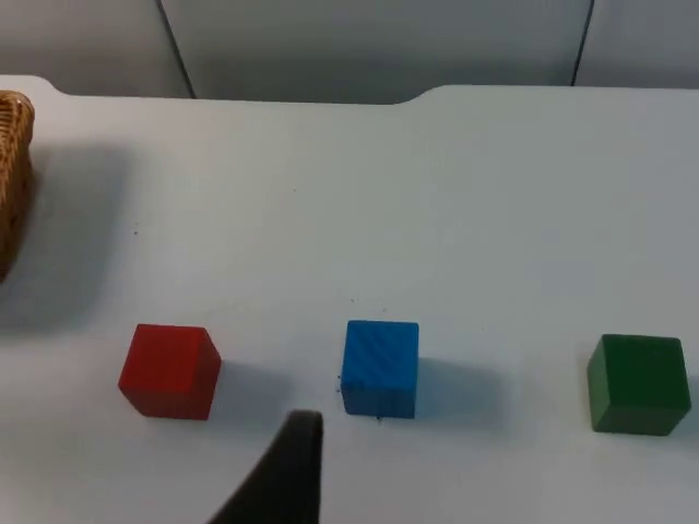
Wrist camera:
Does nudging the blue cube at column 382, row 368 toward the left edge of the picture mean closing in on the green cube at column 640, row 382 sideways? no
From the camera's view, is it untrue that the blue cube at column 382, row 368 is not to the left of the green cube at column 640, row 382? yes
